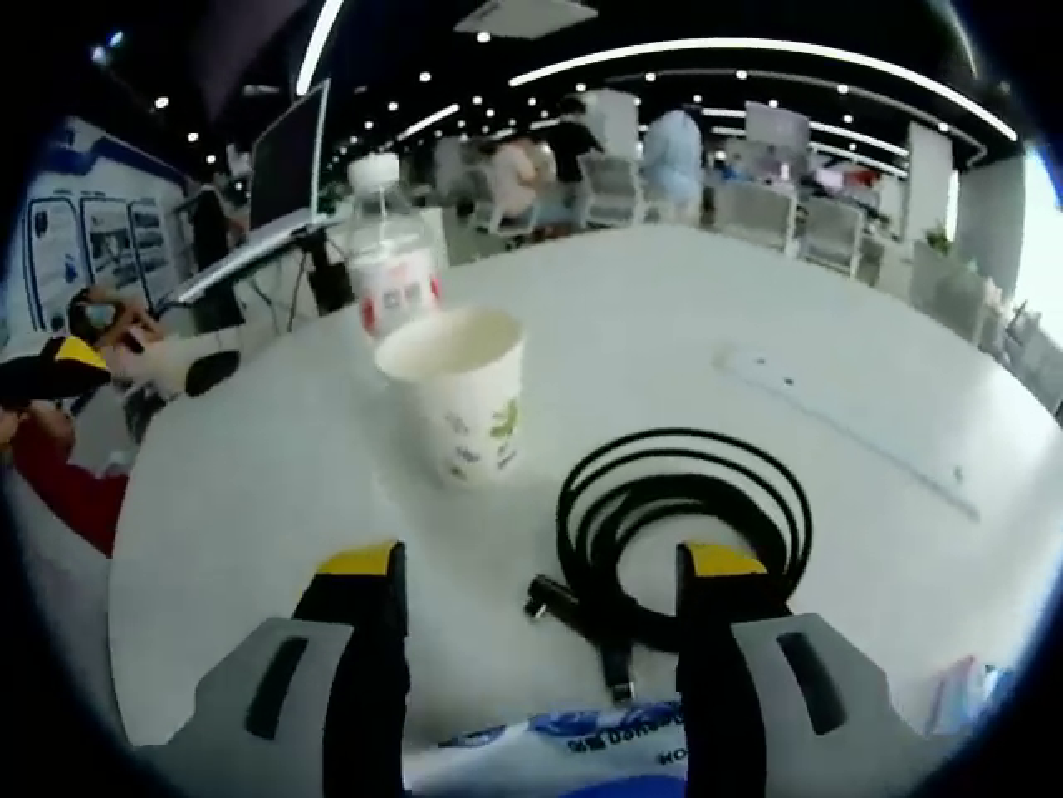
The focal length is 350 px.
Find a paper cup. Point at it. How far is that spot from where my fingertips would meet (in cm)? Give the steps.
Where the fingertips would meet: at (567, 536), depth ≈ 12.8 cm
Paper cup: at (454, 388), depth ≈ 13.7 cm
Ahead = object depth − fingertip depth = 13.7 − 12.8 = 0.9 cm
Right of the fingertips ≈ -4.4 cm
Down from the fingertips ≈ -5.7 cm
Straight-line distance = √(ahead² + right² + down²) = √(0.9² + (-4.4)² + (-5.7)²) = 7.3 cm
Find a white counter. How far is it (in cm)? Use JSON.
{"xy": [266, 482], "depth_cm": 18.8}
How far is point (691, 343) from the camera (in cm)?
29.7
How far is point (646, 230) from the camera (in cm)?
74.2
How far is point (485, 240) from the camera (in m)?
2.54
